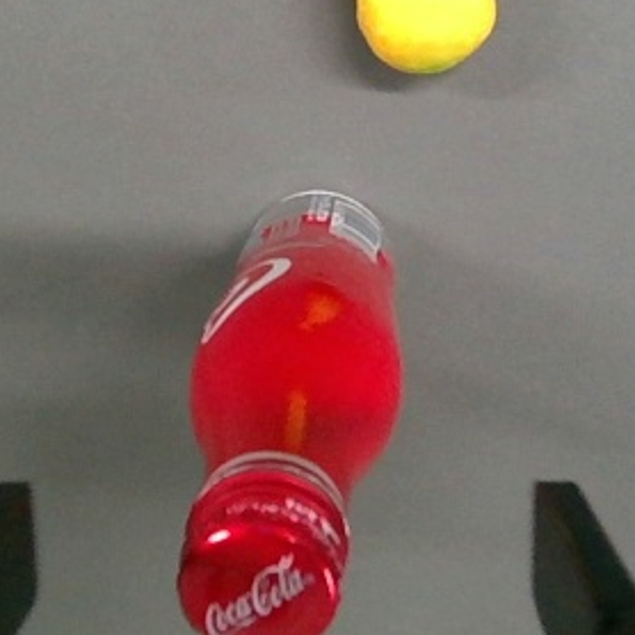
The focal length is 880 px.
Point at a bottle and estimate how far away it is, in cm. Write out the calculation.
Position in the image: (295, 371)
Edges: (193, 416), (391, 432)
Size in pixels = sqrt((391 - 193)^2 + (432 - 416)^2) = 199 px
Physical size: about 4.2 cm
Depth = focal length * physical size / size in pixels = 880 * 4.2 / 199 = 18.6 cm
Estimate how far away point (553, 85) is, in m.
0.303
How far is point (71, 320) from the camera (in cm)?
32.2
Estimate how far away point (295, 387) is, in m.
0.172
